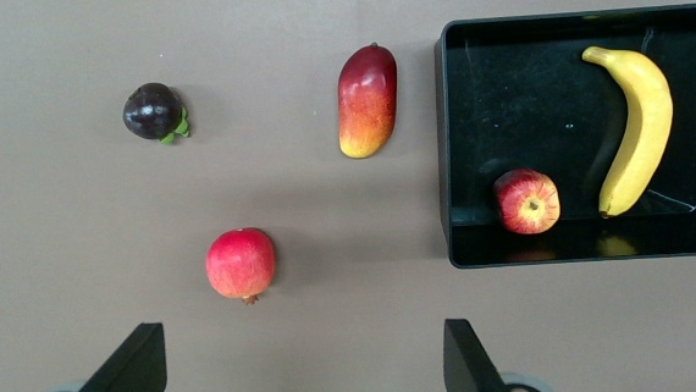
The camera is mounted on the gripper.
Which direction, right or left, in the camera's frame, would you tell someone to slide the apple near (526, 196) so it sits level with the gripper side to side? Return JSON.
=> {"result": "left"}
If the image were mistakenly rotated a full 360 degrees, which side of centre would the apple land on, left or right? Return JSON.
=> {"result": "right"}
